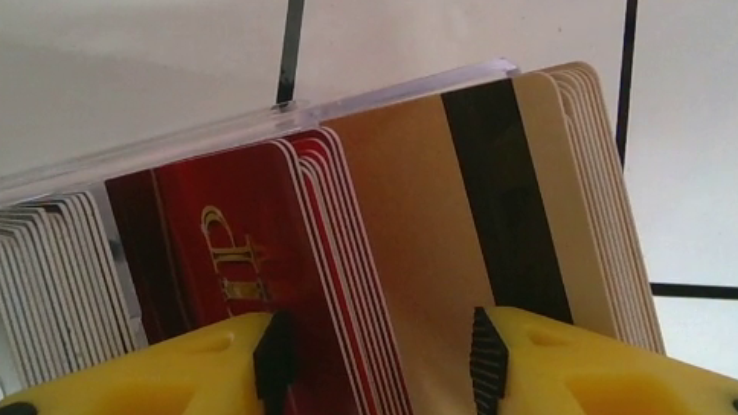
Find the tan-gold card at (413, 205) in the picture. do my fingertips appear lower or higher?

lower

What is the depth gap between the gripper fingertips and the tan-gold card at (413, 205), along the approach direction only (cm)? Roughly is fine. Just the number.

1

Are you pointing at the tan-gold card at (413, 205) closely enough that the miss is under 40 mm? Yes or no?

yes

